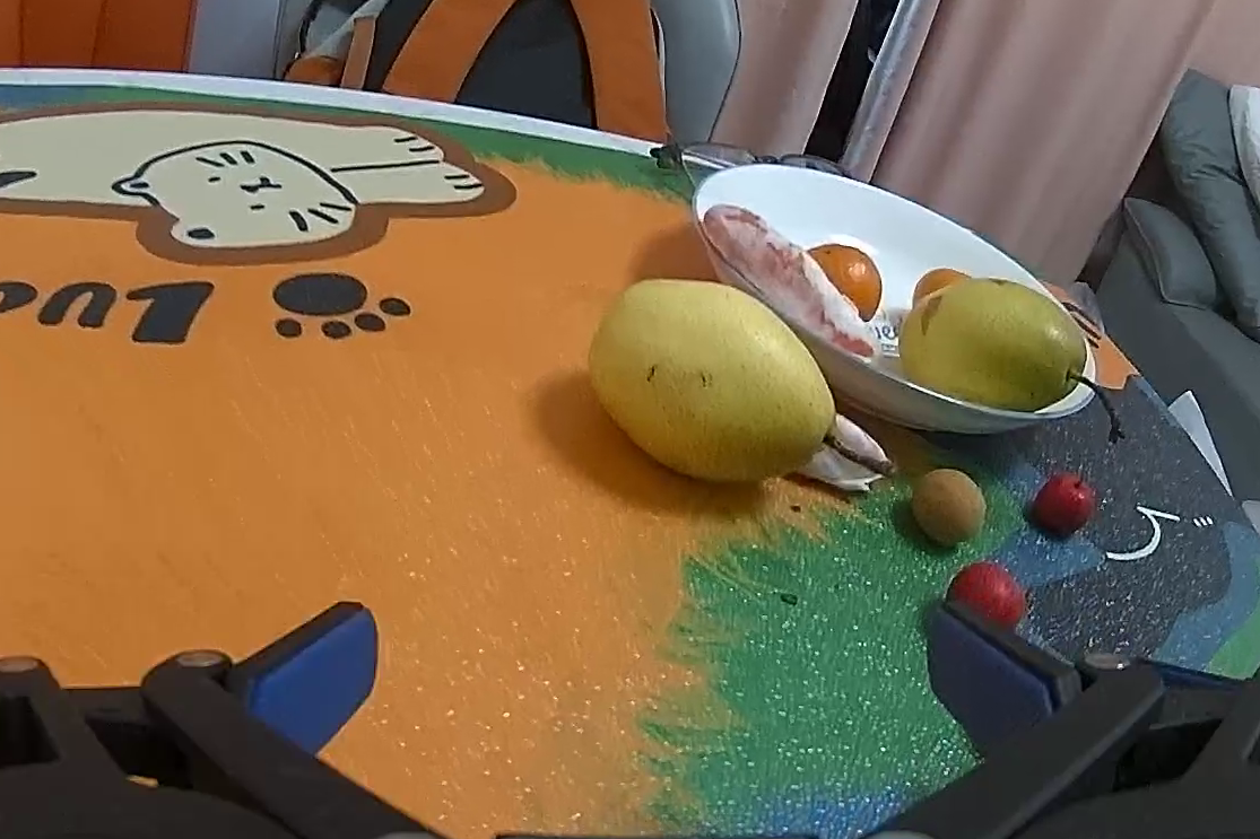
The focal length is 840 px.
Does the yellow pear at (697,373) surpass 6 centimetres in width?
Yes.
Give me the range from the camera to the peeled pink pomelo segment at (766,260). [centimetres] A rough figure will do. Write numbers in words.
Thirty-one centimetres.
What is the distance between the yellow pear at (697,373) and the white plate at (817,209), measured point to point? [centimetres] A rough figure will do. Write numbers in words.
Twenty-three centimetres.
